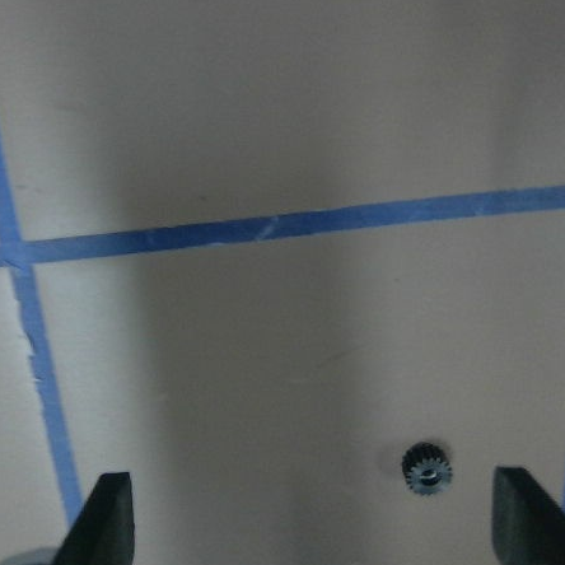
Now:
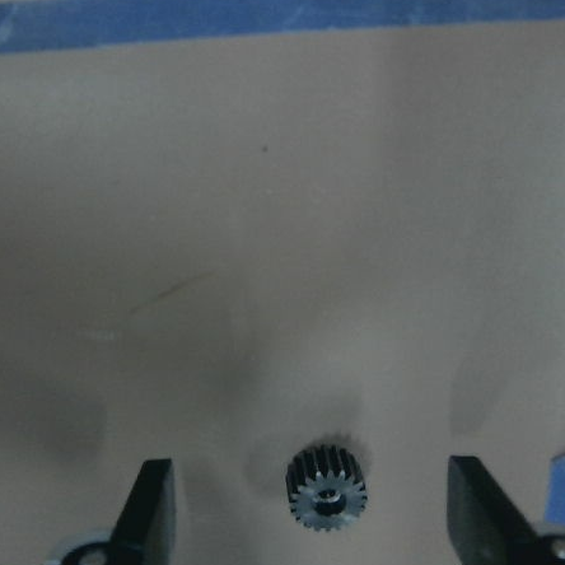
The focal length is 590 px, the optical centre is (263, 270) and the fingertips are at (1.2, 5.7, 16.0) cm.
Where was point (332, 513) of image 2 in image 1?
[431, 484]
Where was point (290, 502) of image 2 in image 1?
[406, 477]
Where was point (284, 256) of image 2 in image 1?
[405, 335]
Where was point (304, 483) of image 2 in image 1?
[415, 465]
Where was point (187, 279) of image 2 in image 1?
[350, 348]
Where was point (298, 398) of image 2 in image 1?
[410, 416]
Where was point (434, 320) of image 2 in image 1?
[491, 369]
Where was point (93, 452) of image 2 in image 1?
[286, 449]
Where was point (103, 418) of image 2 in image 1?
[294, 428]
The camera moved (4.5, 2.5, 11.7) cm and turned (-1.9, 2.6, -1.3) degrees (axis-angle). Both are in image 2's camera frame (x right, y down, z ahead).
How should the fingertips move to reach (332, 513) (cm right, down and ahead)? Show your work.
In image 1: (431, 484)
Lens distortion: small
With the camera's turn undone = (431, 484) rotated by (1.9, -2.6, 1.3) degrees = (396, 463)
Shift in x = 396 - 332 = 64 px
Pixels from centre = 396 - 263 = 133 px
Depth = (focal length * move right - pixels from centre * move ahead) / shift = (590 * 4.5 - 133 * 11.7) / 64 = (2655 - 1556.1) / 64 = 1098.9 / 64 = 17.2 cm
Right of the camera = (x - centre x) * depth / focal length = (332 - 263) * 17.2 / 590 = 2.0 cm
Down from the camera = (y - centre y) * depth / focal length = (513 - 270) * 17.2 / 590 = 7.1 cm
From the fingertips = (right, down, depth) - fingertips = (2.0, 7.1, 17.2) - (1.2, 5.7, 16.0) = (0.8, 1.4, 1.2) cm
Between the fingers? maybe
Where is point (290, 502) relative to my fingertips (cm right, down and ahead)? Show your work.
In image 1: (406, 477)
Lens distortion: small
With the camera's turn undone = (406, 477) rotated by (1.9, -2.6, 1.3) degrees = (372, 456)
Shift in x = 372 - 290 = 82 px
Pixels from centre = 372 - 263 = 109 px
Depth = (focal length * move right - pixels from centre * move ahead) / shift = (590 * 4.5 - 109 * 11.7) / 82 = (2655 - 1275.3) / 82 = 1379.7 / 82 = 16.8 cm
Right of the camera = (x - centre x) * depth / focal length = (290 - 263) * 16.8 / 590 = 0.8 cm
Down from the camera = (y - centre y) * depth / focal length = (502 - 270) * 16.8 / 590 = 6.6 cm
From the fingertips = (right, down, depth) - fingertips = (0.8, 6.6, 16.8) - (1.2, 5.7, 16.0) = (-0.4, 0.9, 0.8) cm
Between the fingers? maybe
